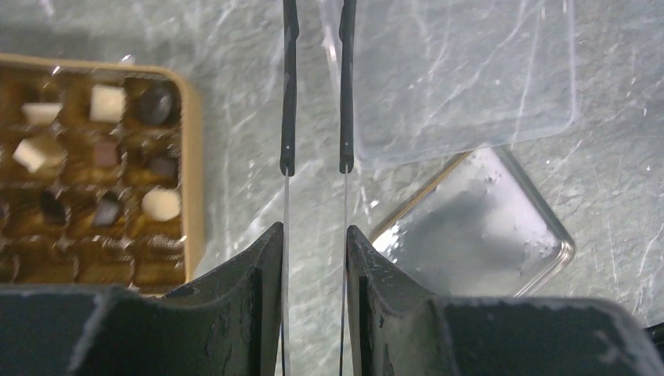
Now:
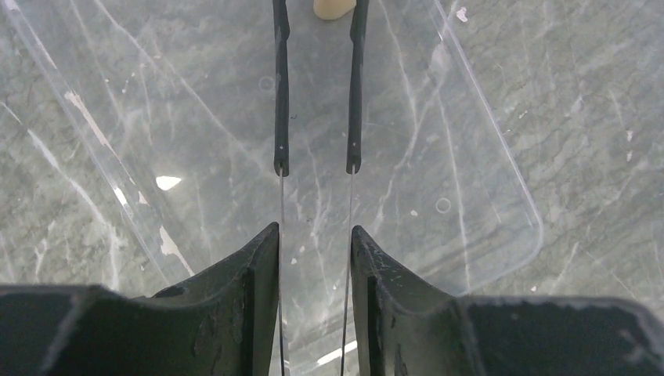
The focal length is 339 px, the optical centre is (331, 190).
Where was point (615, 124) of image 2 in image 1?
[628, 70]
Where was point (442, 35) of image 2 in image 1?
out of view
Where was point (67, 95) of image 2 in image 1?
out of view
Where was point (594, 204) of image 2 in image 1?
[599, 118]
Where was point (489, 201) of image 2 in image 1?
[543, 92]
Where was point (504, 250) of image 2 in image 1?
[540, 129]
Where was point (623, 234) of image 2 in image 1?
[607, 144]
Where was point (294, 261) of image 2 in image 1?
[411, 86]
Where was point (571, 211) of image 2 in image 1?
[585, 117]
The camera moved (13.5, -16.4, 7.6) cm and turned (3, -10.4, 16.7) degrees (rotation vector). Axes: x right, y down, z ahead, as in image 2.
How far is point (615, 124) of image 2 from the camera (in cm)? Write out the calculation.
In image 1: (628, 70)
Lens distortion: small
With the camera's turn undone = (628, 70) rotated by (-3, 10.4, -16.7) degrees = (690, -34)
Parallax in y = -34 - 124 = -158 px
Pixels from centre = -34 - 190 = -224 px
Depth = (focal length · move down - pixels from centre · move ahead) / parallax = (339 · (-16.4) - (-224) · 7.6) / (-158) = (-5559.6 - (-1702.4)) / (-158) = -3857.2 / (-158) = 24.4 cm
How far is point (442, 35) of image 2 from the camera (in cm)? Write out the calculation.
In image 1: out of view, so can't triangulate
Depth ≈ 23.2 cm
